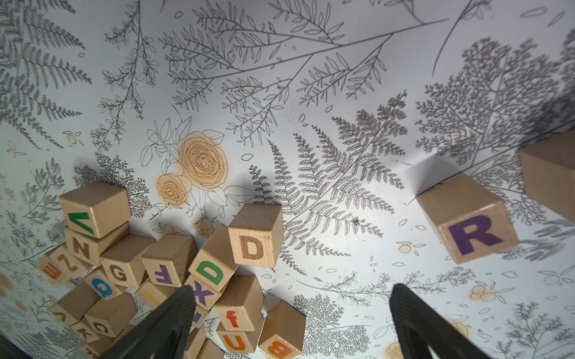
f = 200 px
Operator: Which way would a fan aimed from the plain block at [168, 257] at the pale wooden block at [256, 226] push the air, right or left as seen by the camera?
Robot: right
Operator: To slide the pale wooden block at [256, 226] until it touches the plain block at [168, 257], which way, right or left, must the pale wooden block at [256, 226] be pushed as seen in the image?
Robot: left
